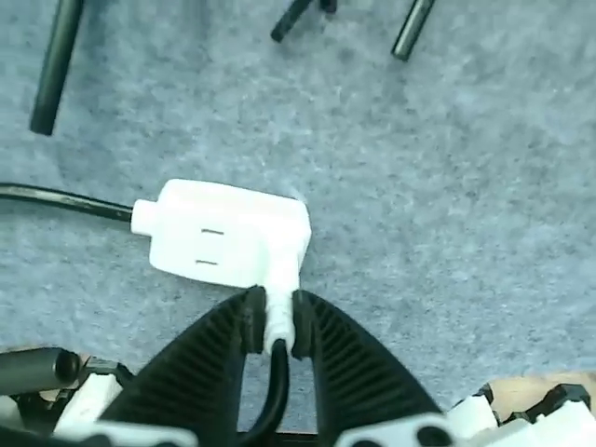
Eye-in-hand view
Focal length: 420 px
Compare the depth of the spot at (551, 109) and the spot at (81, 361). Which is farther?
spot at (81, 361)

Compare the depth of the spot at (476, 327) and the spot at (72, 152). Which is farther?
spot at (476, 327)

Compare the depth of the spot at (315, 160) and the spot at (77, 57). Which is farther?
spot at (315, 160)

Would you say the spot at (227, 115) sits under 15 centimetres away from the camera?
Yes

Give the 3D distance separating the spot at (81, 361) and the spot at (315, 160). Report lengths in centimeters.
11.1

